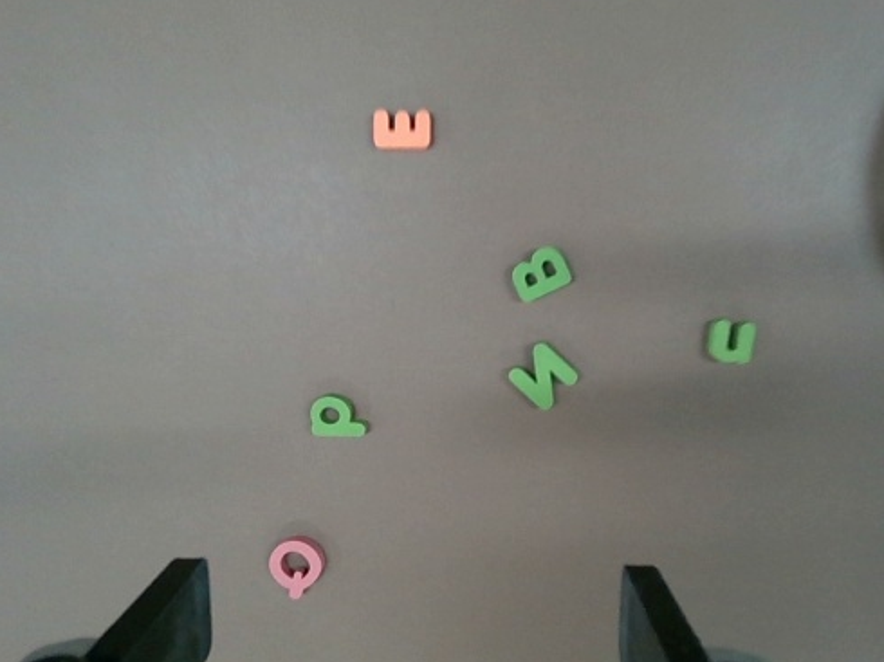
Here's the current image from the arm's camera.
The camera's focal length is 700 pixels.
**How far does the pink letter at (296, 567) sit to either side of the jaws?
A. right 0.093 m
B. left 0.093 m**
B. left 0.093 m

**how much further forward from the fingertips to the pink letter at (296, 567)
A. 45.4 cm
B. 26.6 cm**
B. 26.6 cm

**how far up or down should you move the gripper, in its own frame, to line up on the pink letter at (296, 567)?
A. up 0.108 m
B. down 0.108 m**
B. down 0.108 m

